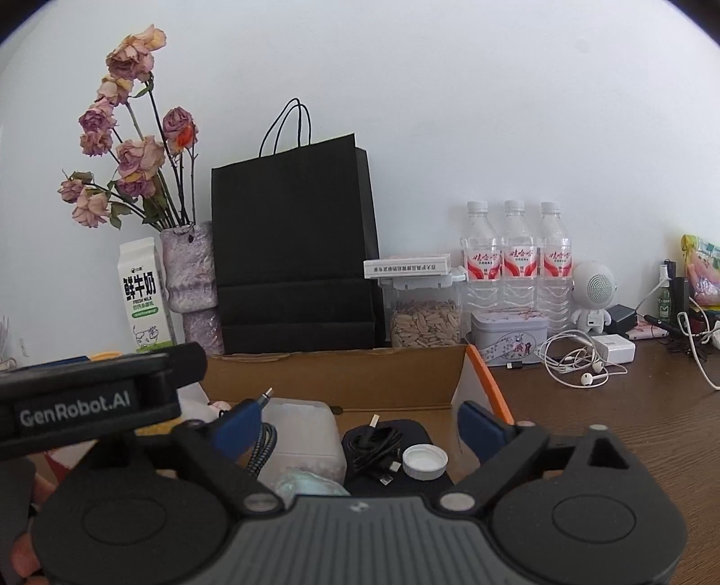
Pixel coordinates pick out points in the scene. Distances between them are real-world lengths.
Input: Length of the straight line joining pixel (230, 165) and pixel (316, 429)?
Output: Around 44 centimeters
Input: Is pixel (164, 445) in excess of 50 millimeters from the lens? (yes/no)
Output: Yes
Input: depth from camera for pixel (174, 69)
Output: Around 51 centimeters
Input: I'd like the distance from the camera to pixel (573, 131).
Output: Around 43 centimeters
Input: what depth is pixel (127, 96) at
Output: Around 37 centimeters
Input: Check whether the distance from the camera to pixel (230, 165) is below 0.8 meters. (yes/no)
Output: Yes
